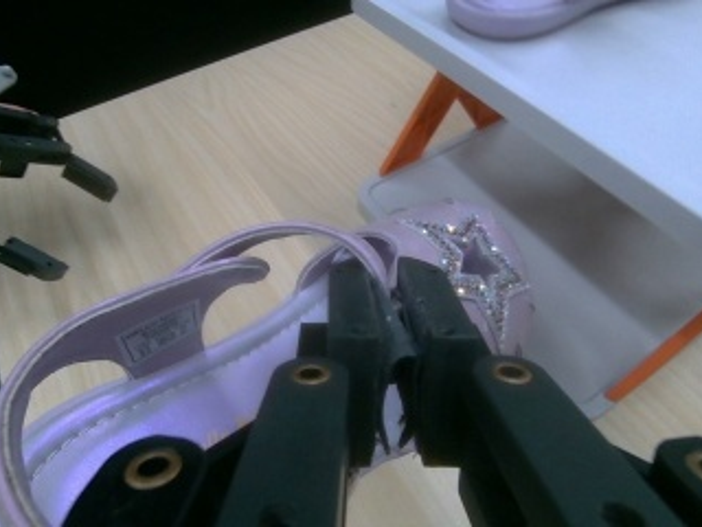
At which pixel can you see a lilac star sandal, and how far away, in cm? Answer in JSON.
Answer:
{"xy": [205, 354], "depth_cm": 15.6}

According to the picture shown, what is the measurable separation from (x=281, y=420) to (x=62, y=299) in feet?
1.152

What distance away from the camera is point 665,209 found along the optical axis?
161 mm

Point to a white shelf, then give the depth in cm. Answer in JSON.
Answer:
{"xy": [665, 121], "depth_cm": 19.0}

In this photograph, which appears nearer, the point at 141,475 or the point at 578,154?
the point at 141,475

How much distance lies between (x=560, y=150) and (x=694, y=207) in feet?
0.172

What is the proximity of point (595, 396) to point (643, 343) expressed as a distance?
0.054 m

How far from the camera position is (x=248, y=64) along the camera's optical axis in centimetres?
52.3

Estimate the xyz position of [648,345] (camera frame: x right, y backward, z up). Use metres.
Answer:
(0.186, -0.302, -0.052)

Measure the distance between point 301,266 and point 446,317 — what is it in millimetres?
277

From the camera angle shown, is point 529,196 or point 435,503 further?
point 529,196

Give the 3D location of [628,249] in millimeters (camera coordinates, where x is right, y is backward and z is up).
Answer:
(200, -348, 10)

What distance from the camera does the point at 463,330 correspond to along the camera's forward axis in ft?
0.263

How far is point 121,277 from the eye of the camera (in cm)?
35.6

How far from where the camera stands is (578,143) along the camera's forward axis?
182mm

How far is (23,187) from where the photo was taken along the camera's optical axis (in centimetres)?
41.8

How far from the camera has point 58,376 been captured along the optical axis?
0.308m

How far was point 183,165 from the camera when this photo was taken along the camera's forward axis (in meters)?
0.428

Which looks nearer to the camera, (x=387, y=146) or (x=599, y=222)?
(x=599, y=222)
